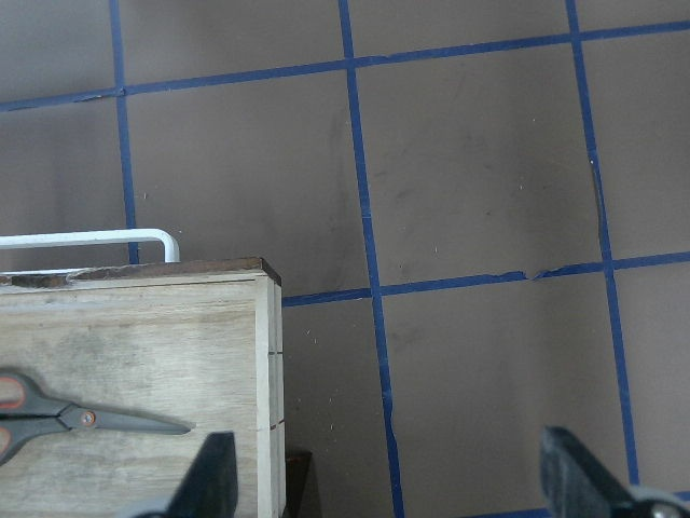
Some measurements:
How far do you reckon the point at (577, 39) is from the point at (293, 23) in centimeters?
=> 29.3cm
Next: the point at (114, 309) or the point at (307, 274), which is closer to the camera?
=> The point at (114, 309)
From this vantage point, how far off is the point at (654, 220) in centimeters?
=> 50.7cm
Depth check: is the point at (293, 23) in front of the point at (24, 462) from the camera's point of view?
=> No
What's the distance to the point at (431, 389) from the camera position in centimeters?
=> 50.2cm
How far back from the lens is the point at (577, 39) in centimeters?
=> 51.5cm
